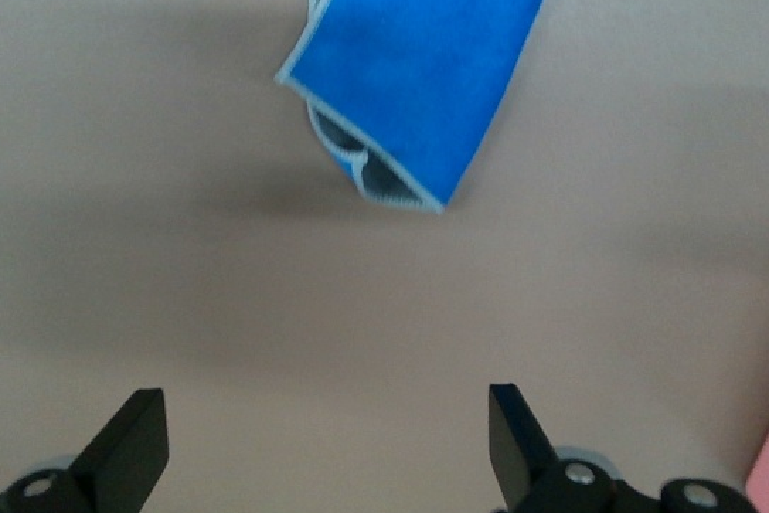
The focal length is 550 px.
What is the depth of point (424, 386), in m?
0.406
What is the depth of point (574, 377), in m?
0.390
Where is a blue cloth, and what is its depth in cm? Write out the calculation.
Position in the image: (401, 63)
Edge pixels: (311, 10), (521, 46)
Apparent span = sqrt((521 - 311)^2 + (46 - 10)^2) = 213 px
Real span ≈ 12.4 cm
Depth = focal length * real span / apparent span = 550 * 12.4 / 213 = 32.0 cm
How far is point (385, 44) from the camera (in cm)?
32.2
